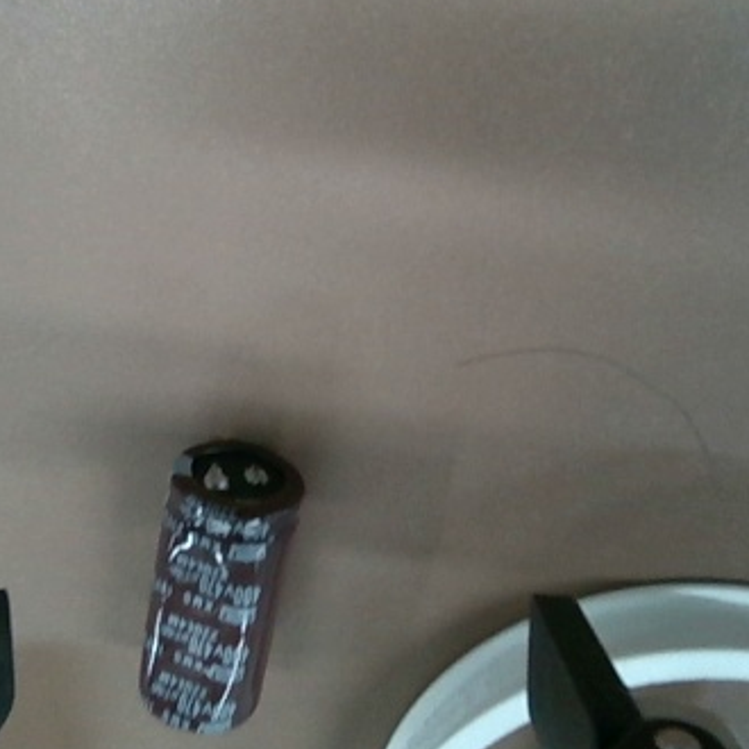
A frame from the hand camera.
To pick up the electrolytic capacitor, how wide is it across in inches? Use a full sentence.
The electrolytic capacitor is approximately 1.1 inches in width.

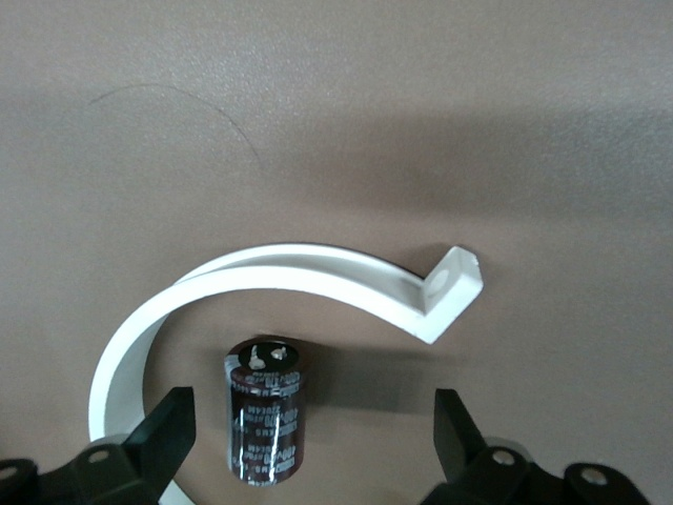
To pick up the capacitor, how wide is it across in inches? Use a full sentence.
The capacitor is approximately 1.0 inches in width.

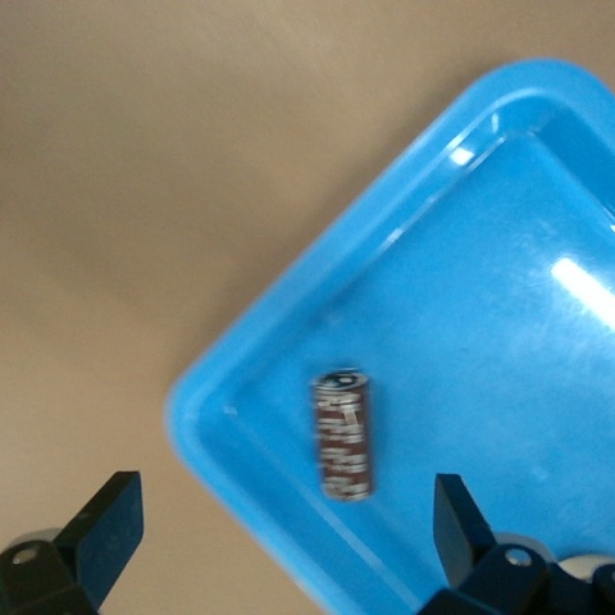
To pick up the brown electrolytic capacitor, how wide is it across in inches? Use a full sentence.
The brown electrolytic capacitor is approximately 1.1 inches in width.

